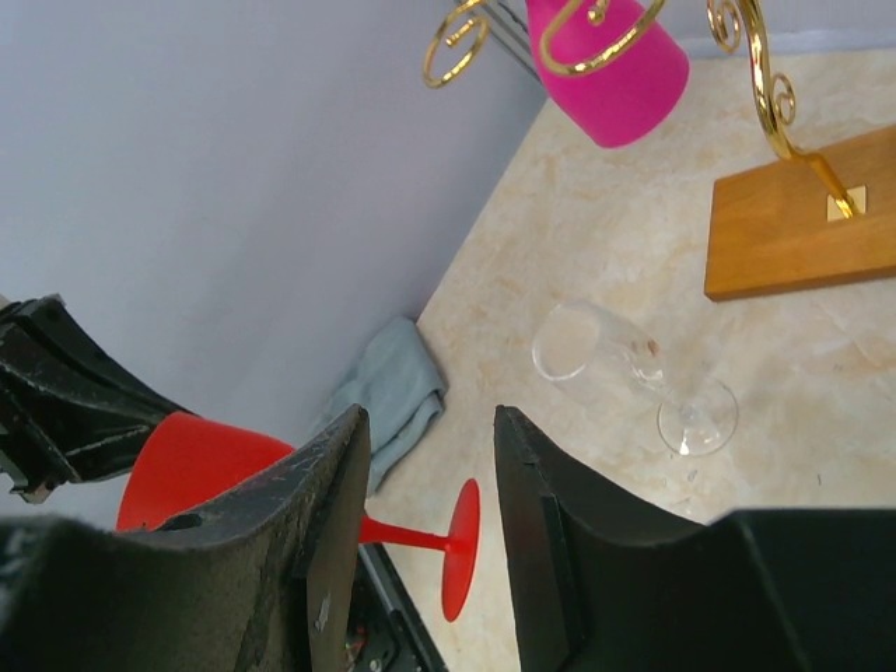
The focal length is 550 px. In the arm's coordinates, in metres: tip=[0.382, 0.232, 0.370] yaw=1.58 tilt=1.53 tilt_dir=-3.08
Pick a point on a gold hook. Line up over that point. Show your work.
Gold hook: at (580, 69)
Spot straight below the gripper: (836, 598)
Gap right in the image ≈ 0.058 m, ignoring height (the point only appears left of the landing spot because of the viewpoint)
Gap up in the image ≈ 0.124 m
Image right, in the arm's axes = (cos(yaw), sin(yaw)) = (cos(1.58), sin(1.58)) = (-0.009, 1.000)
Image up, in the arm's axes = (-sin(yaw), cos(yaw)) = (-1.000, -0.009)
Move = gap right * image right + gap up * image up = 0.058 * (-0.009, 1.000) + 0.124 * (-1.000, -0.009) = (-0.125, 0.057) m
Target = tip + move = (0.382, 0.232) + (-0.125, 0.057) = (0.257, 0.289) m
Distance to move = sqrt((-0.125)^2 + 0.057^2) = 0.137 m
Lined up to begin with (within 0.02 m)? 0.137 >= 0.02, so no
